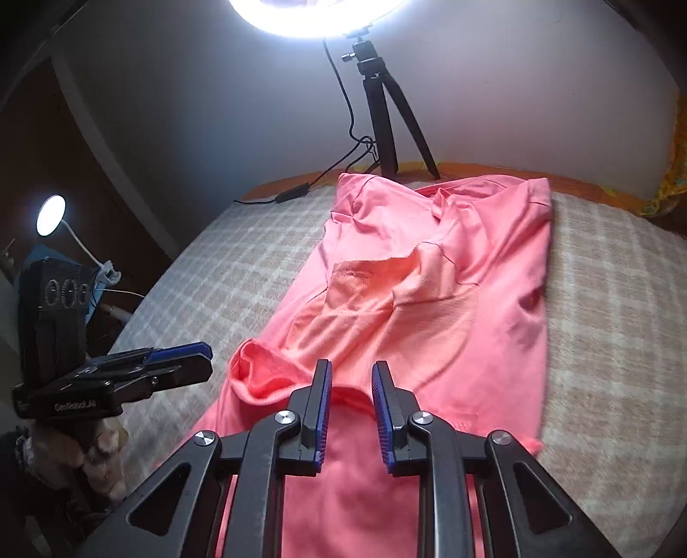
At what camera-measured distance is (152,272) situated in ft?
4.11

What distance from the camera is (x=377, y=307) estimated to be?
0.607 ft

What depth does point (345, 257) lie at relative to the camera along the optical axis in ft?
0.80

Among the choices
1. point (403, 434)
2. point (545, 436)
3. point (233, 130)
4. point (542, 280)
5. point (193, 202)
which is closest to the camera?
point (403, 434)

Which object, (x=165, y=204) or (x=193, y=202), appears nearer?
(x=193, y=202)

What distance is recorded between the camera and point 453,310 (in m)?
0.17

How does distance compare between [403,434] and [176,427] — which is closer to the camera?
[403,434]

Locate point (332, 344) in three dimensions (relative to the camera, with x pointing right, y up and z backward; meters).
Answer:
(-0.010, -0.032, -0.180)

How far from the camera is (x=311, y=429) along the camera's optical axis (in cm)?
7.4

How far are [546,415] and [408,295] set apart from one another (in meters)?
0.12

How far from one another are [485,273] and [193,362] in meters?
0.21

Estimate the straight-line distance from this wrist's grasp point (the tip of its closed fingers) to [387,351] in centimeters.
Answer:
4.7

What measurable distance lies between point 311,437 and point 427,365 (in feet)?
0.35

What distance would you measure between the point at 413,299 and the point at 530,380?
9.2cm

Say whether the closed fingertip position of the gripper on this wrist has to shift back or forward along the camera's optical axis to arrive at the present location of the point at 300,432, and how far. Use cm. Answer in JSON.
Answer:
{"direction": "back", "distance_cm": 5.5}

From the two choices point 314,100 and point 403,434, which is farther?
point 314,100

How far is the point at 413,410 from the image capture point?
0.08 m

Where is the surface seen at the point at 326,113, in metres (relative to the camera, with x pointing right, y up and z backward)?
(-0.033, 0.304, -0.360)

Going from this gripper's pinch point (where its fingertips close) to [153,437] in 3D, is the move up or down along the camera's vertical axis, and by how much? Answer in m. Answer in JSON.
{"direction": "down", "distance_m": 0.109}

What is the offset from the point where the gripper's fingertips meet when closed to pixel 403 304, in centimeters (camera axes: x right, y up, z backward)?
(3.6, 3.2, -4.1)

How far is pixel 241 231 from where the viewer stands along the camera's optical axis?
0.41 meters

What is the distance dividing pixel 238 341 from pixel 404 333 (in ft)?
0.52

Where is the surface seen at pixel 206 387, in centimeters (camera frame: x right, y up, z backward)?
(-13.2, -8.4, -21.6)

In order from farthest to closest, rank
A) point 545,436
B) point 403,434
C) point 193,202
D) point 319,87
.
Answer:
point 193,202
point 319,87
point 545,436
point 403,434

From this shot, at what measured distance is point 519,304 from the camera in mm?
148

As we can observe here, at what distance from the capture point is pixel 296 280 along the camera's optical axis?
25.4cm

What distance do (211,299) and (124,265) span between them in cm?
130.1
